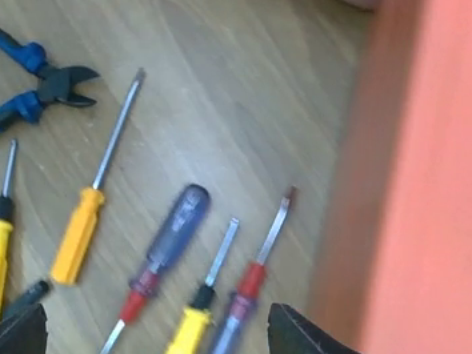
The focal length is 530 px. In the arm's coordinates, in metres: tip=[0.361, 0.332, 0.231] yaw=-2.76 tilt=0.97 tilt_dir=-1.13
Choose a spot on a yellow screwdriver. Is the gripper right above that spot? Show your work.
Yellow screwdriver: at (86, 214)
Going straight down, the gripper lands at: (194, 307)
Gap right in the picture ≈ -0.072 m
Gap up in the picture ≈ 0.063 m
Picture right, in the arm's axes = (cos(yaw), sin(yaw)) = (cos(-2.76), sin(-2.76)) = (-0.928, -0.372)
Picture up, in the arm's axes = (-sin(yaw), cos(yaw)) = (0.372, -0.928)
Move = gap right · picture right + gap up · picture up = -0.072 · (-0.928, -0.372) + 0.063 · (0.372, -0.928) = (0.090, -0.032) m
Target = tip + move = (0.361, 0.332) + (0.090, -0.032) = (0.451, 0.300) m
Distance to move = √(0.090² + (-0.032)²) = 0.096 m
Lined up (within 0.02 m)? 0.096 ≥ 0.02, so no
